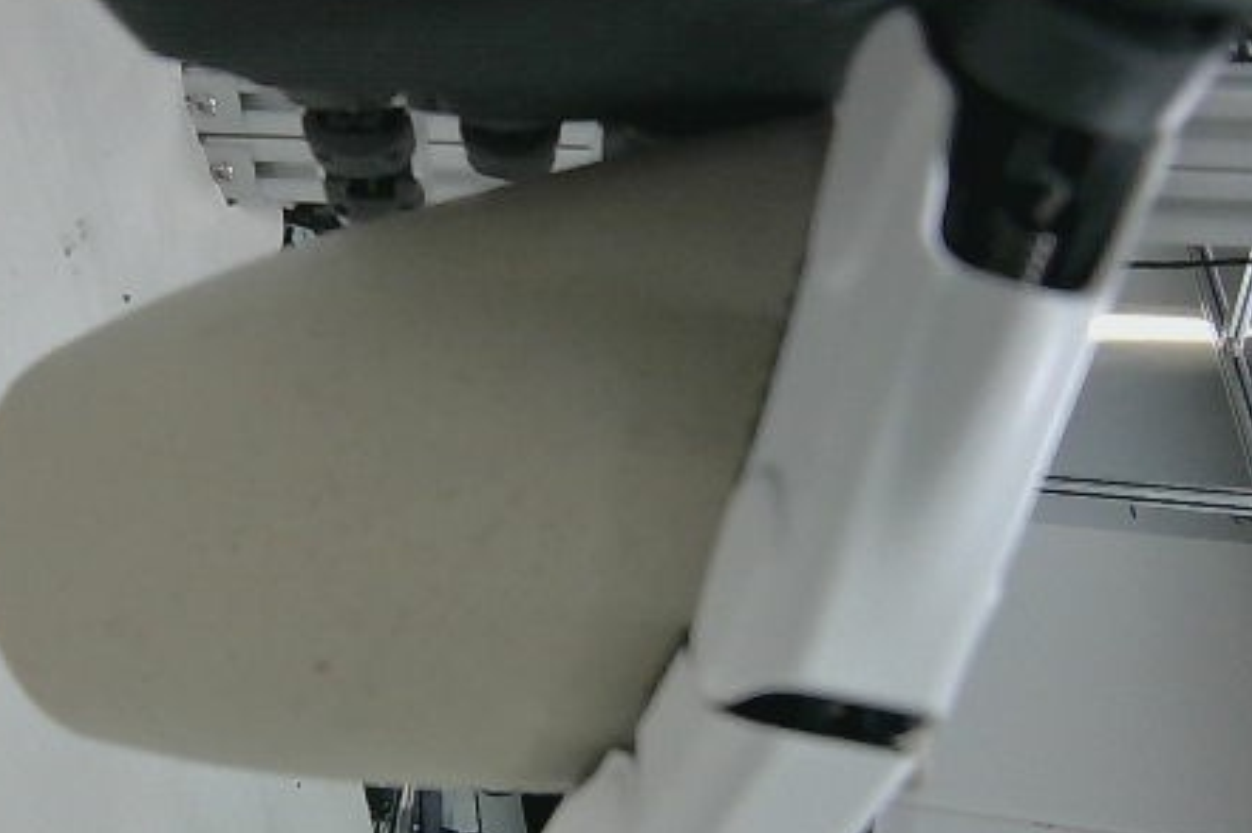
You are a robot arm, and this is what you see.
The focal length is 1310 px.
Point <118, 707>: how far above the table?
Approximately 22.9 cm
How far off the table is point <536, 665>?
Approximately 27.6 cm
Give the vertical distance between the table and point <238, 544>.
Approximately 24.6 cm
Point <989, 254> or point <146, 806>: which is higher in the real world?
Point <989, 254>
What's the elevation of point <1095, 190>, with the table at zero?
Approximately 31.4 cm
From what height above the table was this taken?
Approximately 30.2 cm
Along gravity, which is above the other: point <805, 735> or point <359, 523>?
Point <805, 735>
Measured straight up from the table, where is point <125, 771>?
Approximately 0.0 cm
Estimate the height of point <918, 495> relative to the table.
Approximately 30.6 cm
